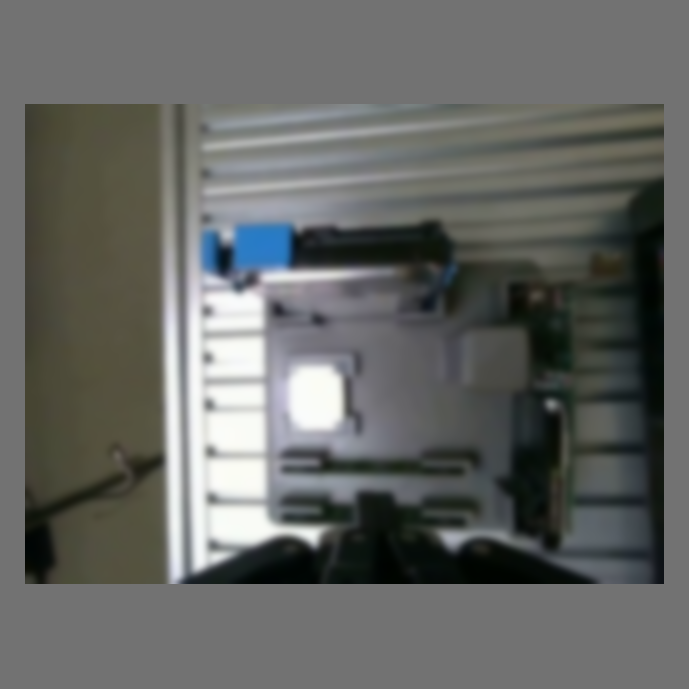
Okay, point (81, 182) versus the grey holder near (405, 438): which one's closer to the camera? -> The grey holder near (405, 438)
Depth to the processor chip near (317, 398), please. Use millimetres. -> 313 mm
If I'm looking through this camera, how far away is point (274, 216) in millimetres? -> 348 mm
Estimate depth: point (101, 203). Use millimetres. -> 1323 mm
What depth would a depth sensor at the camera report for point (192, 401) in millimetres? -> 347 mm
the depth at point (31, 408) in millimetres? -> 1329 mm
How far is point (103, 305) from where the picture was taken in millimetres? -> 1302 mm
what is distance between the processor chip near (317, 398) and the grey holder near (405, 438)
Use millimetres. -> 75 mm
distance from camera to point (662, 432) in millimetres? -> 293 mm
